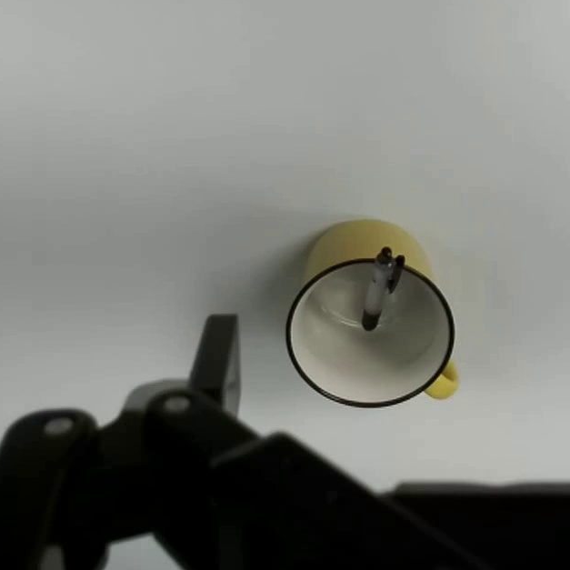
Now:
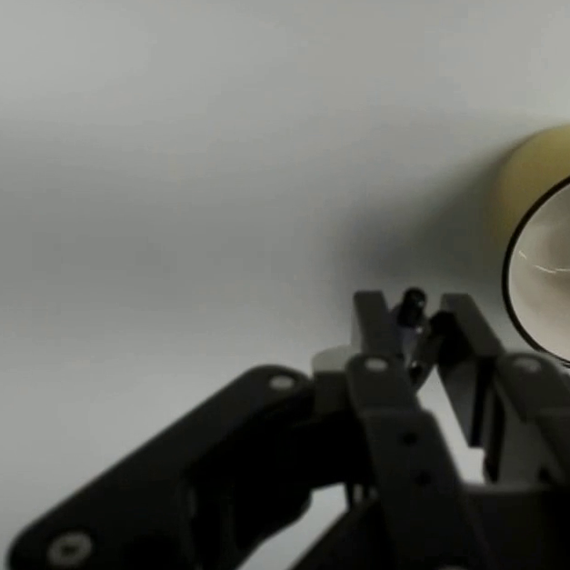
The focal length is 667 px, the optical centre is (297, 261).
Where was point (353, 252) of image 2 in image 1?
[208, 304]
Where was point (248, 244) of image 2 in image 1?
[128, 295]
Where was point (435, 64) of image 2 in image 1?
[261, 171]
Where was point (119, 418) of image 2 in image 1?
hidden
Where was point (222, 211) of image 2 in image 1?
[107, 270]
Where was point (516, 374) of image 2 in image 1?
on the gripper
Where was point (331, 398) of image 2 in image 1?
on the gripper
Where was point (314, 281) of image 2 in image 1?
[179, 325]
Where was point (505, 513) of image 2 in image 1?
on the gripper
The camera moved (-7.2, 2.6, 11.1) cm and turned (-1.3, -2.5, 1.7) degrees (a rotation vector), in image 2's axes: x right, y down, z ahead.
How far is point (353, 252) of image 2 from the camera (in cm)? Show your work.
Match in image 1: (208, 304)
Lens distortion: small
Without the rotation = (208, 304) rotated by (1.3, 2.5, -1.7) degrees = (239, 291)
Parallax in x = 239 - 353 = -114 px
Pixels from centre = 239 - 297 = -58 px
Depth = (focal length × move right - pixels from centre × move ahead) / parallax = (667 × (-7.2) - (-58) × 11.1) / (-114) = (-4802.4 - (-643.8)) / (-114) = -4158.6 / (-114) = 36.5 cm
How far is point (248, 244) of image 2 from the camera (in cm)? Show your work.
Match in image 1: (128, 295)
Lens distortion: small
Without the rotation = (128, 295) rotated by (1.3, 2.5, -1.7) degrees = (160, 284)
Parallax in x = 160 - 248 = -88 px
Pixels from centre = 160 - 297 = -137 px
Depth = (focal length × move right - pixels from centre × move ahead) / parallax = (667 × (-7.2) - (-137) × 11.1) / (-88) = (-4802.4 - (-1520.7)) / (-88) = -3281.7 / (-88) = 37.3 cm
